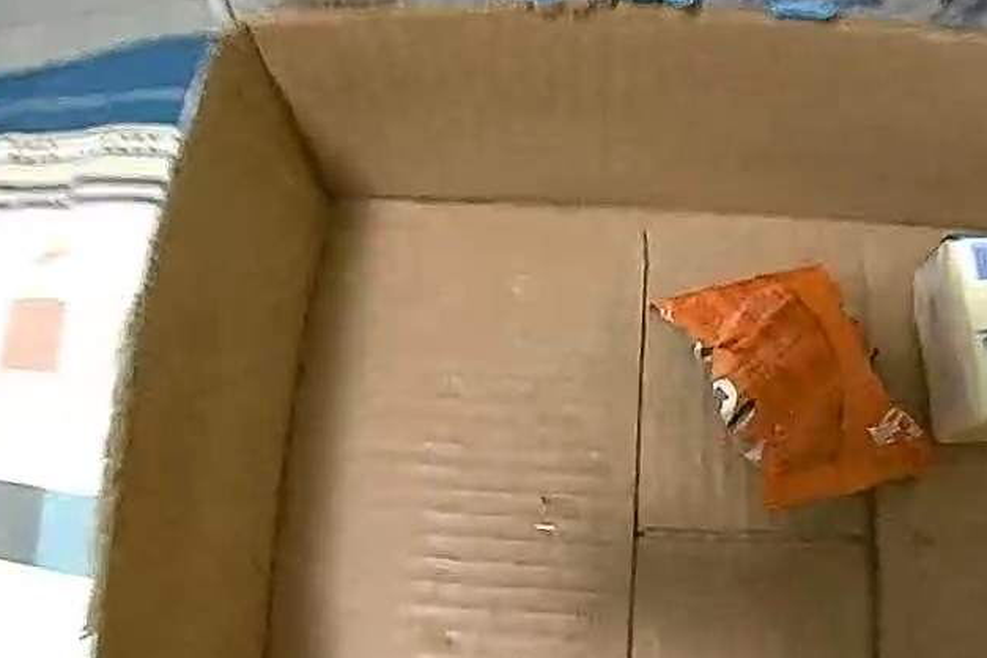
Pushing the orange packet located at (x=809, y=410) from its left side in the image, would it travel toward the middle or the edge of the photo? The edge.
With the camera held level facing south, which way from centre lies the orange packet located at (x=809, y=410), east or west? West.
